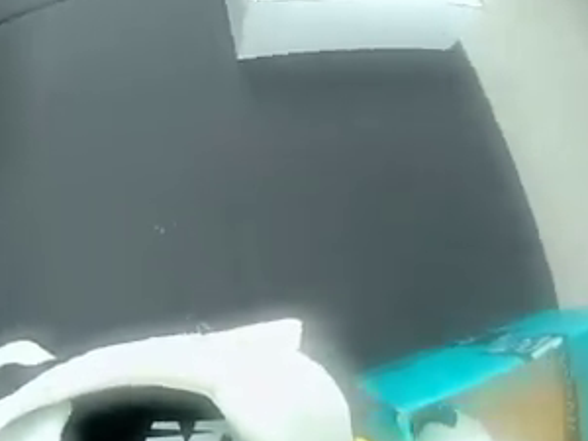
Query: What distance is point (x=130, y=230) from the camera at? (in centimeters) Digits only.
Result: 39.5
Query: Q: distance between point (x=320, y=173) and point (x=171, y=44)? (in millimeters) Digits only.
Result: 247
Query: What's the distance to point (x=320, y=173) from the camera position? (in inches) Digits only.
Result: 17.3
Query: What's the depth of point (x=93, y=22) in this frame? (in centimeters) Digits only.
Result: 45.8
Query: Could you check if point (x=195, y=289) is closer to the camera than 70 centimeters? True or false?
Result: true
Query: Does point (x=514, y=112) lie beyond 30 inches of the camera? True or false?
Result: false
